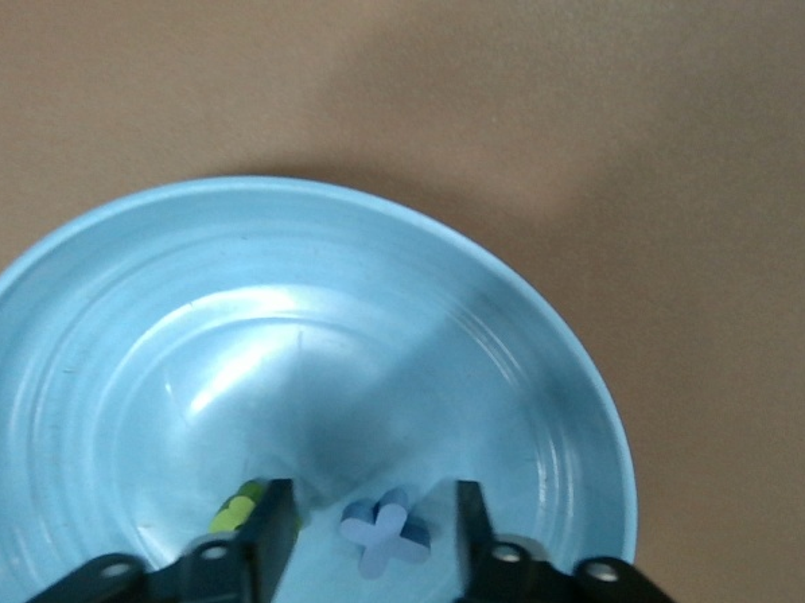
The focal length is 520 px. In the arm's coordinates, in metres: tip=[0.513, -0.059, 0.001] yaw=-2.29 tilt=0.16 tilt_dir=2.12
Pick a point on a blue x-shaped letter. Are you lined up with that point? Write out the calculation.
Blue x-shaped letter: at (389, 535)
Spot straight below the gripper: (372, 526)
Gap right in the picture: about 0.006 m
Gap up in the picture: about -0.002 m
Picture right, in the arm's axes = (cos(yaw), sin(yaw)) = (cos(-2.29), sin(-2.29)) = (-0.659, -0.752)
Picture up, in the arm's axes = (-sin(yaw), cos(yaw)) = (0.752, -0.659)
Move = gap right * picture right + gap up * picture up = 0.006 * (-0.659, -0.752) + (-0.002) * (0.752, -0.659) = (-0.005, -0.003) m
Goal = tip + move = (0.513, -0.059) + (-0.005, -0.003) = (0.508, -0.062) m
Distance to move = sqrt((-0.005)^2 + (-0.003)^2) = 0.006 m
Lined up (within 0.02 m)? 0.006 < 0.02, so yes
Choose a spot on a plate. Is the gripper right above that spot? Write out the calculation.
Plate: at (307, 311)
Spot straight below the gripper: (372, 526)
Gap right in the picture: about -0.017 m
Gap up in the picture: about 0.069 m
Picture right, in the arm's axes = (cos(yaw), sin(yaw)) = (cos(-2.29), sin(-2.29)) = (-0.659, -0.752)
Picture up, in the arm's axes = (-sin(yaw), cos(yaw)) = (0.752, -0.659)
Move = gap right * picture right + gap up * picture up = -0.017 * (-0.659, -0.752) + 0.069 * (0.752, -0.659) = (0.063, -0.033) m
Goal = tip + move = (0.513, -0.059) + (0.063, -0.033) = (0.576, -0.092) m
Distance to move = sqrt(0.063^2 + (-0.033)^2) = 0.071 m
Lined up (within 0.02 m)? 0.071 >= 0.02, so no
